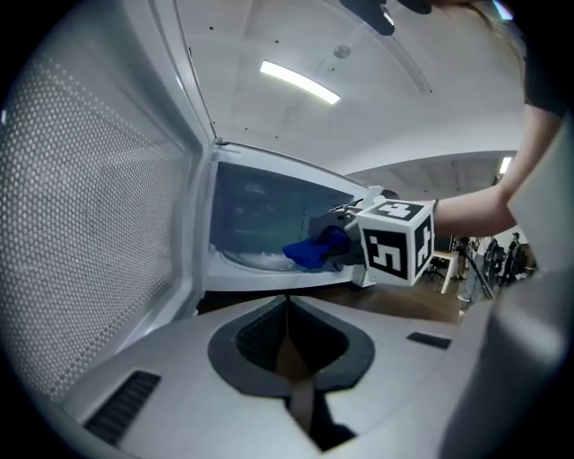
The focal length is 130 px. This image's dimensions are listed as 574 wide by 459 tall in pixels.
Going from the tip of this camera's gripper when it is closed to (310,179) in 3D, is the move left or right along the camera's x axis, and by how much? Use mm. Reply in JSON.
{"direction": "right", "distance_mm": 35}

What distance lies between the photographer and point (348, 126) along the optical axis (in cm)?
258.2

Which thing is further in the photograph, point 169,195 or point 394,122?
point 394,122

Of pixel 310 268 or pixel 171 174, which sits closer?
pixel 171 174

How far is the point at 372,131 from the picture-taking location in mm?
2205

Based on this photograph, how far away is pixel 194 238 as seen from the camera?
0.145 meters

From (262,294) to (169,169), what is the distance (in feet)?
0.775

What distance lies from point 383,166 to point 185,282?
3169mm

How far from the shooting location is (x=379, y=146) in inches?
85.00

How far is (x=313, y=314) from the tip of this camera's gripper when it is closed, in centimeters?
3.8

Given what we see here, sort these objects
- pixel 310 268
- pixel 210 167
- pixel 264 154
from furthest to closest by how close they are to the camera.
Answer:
pixel 310 268 → pixel 264 154 → pixel 210 167

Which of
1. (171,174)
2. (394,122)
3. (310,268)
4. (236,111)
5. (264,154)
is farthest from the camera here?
(236,111)

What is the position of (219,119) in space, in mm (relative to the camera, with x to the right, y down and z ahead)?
(-2010, -3261, 3101)

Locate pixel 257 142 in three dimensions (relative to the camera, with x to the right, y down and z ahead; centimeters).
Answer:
(-100.2, -295.7, 409.6)

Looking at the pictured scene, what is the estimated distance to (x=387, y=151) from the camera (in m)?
2.032

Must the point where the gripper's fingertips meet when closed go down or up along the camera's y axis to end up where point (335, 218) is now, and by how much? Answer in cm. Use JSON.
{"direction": "up", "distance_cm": 7.1}

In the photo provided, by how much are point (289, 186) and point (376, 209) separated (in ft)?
0.552

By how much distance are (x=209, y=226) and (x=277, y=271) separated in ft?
0.500

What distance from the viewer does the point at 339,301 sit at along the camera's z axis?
0.803 feet

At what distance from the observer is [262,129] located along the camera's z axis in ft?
11.614

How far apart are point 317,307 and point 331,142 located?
429.7 cm

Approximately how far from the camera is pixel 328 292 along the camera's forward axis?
281mm

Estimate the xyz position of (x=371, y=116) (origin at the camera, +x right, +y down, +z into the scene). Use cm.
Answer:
(174.6, -233.9, 204.6)

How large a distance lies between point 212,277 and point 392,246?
242mm

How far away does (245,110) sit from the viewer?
110.37 inches

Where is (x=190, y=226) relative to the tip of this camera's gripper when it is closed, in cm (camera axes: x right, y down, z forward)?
(-11.8, -5.7, 2.5)

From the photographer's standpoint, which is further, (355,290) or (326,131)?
(326,131)
